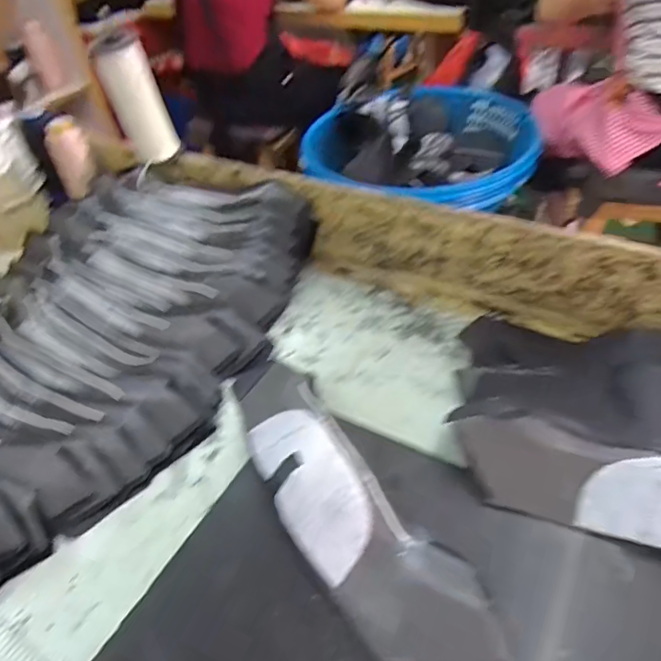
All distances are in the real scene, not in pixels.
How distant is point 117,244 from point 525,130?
0.993m

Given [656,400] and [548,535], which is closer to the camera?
[548,535]

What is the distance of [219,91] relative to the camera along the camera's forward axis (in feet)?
4.933

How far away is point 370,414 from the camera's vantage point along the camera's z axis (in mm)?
484

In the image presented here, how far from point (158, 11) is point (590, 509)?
213.5 cm

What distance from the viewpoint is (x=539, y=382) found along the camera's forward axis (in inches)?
18.13

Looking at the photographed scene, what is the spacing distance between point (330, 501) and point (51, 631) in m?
0.223

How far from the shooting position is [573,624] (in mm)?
315

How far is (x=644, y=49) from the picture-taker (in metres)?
0.932

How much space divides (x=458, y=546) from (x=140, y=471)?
0.276m

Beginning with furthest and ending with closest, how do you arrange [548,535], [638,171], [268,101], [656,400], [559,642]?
[268,101] > [638,171] > [656,400] > [548,535] > [559,642]

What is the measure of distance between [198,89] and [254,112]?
192 millimetres

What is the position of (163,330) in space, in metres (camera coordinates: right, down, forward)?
(-0.170, 0.000, 0.530)

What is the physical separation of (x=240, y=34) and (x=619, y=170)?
3.327 ft

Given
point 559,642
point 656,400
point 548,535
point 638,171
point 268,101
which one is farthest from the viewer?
point 268,101

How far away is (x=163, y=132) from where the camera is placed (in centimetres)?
63.0

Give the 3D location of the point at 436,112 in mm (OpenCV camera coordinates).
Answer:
(259, -534, 1260)

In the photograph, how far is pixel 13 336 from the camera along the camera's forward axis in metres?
0.501

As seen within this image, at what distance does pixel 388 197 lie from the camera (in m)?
0.546

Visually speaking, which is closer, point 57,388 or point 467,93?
point 57,388

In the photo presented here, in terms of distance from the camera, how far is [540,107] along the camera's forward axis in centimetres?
132.3

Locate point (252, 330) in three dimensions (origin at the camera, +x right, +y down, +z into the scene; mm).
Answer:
(-85, 0, 561)
